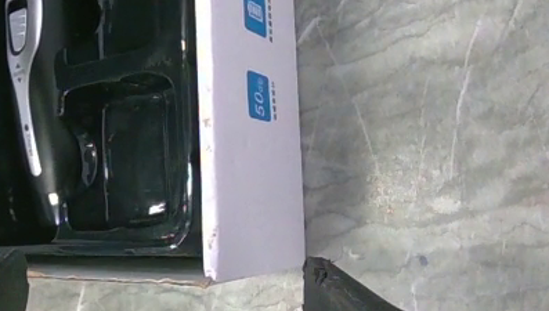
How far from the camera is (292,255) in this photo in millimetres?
214

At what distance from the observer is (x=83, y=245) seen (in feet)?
0.669

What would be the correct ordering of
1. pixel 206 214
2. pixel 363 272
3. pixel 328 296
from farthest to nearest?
pixel 363 272, pixel 206 214, pixel 328 296

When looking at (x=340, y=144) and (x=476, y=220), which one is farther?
(x=340, y=144)

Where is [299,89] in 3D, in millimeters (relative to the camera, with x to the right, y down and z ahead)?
(8, -25, 233)

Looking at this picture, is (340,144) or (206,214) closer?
(206,214)

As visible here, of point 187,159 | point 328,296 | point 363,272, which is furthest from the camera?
point 363,272

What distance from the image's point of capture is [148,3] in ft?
0.679

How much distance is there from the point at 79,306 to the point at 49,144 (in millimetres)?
94

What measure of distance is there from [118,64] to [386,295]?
124 mm

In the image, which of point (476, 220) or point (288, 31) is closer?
point (476, 220)

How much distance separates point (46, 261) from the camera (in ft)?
0.701

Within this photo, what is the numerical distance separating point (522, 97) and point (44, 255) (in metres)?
0.171

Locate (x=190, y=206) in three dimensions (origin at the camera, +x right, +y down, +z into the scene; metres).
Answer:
(-0.027, 0.016, 0.190)

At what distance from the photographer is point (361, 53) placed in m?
0.222

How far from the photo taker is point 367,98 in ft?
0.720

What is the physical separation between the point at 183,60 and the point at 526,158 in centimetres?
11.0

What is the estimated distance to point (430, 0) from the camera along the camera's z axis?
211 millimetres

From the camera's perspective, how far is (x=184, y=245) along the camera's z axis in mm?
183

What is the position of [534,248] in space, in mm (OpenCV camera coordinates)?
(77, 28, 192)

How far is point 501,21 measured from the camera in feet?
0.659

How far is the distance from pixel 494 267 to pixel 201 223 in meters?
0.092

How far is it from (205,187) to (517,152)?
3.79 inches
